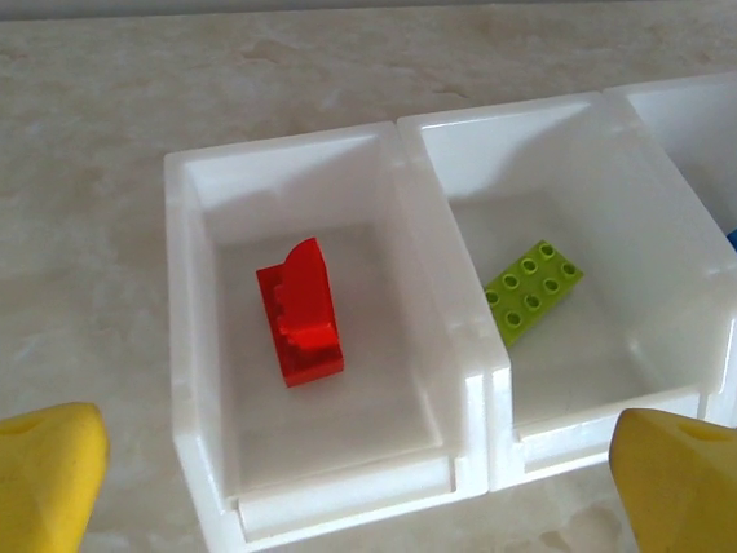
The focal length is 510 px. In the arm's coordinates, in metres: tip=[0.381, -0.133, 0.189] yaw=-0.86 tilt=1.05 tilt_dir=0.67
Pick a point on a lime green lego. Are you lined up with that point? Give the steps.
Lime green lego: pixel (533, 291)
Spot straight below the gripper: (336, 519)
Gap right in the image ≈ 0.105 m
Gap up in the image ≈ 0.113 m
Image right, in the arm's axes = (cos(yaw), sin(yaw)) = (cos(-0.86), sin(-0.86)) = (0.652, -0.758)
Image up, in the arm's axes = (-sin(yaw), cos(yaw)) = (0.758, 0.652)
Move = gap right × image right + gap up × image up = 0.105 × (0.652, -0.758) + 0.113 × (0.758, 0.652) = (0.154, -0.006) m
Target = tip + move = (0.381, -0.133) + (0.154, -0.006) = (0.535, -0.139) m
Length of the move = √(0.154² + (-0.006)²) = 0.154 m
Lined up (within 0.02 m)? 0.154 ≥ 0.02, so no
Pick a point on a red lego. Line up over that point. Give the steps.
Red lego: pixel (301, 312)
Spot straight below the gripper: (336, 519)
Gap right in the image ≈ -0.019 m
Gap up in the image ≈ 0.084 m
Image right, in the arm's axes = (cos(yaw), sin(yaw)) = (cos(-0.86), sin(-0.86)) = (0.652, -0.758)
Image up, in the arm's axes = (-sin(yaw), cos(yaw)) = (0.758, 0.652)
Move = gap right × image right + gap up × image up = -0.019 × (0.652, -0.758) + 0.084 × (0.758, 0.652) = (0.051, 0.069) m
Target = tip + move = (0.381, -0.133) + (0.051, 0.069) = (0.432, -0.064) m
Length of the move = √(0.051² + 0.069²) = 0.086 m
Lined up before the move (within 0.02 m)? 0.086 ≥ 0.02, so no
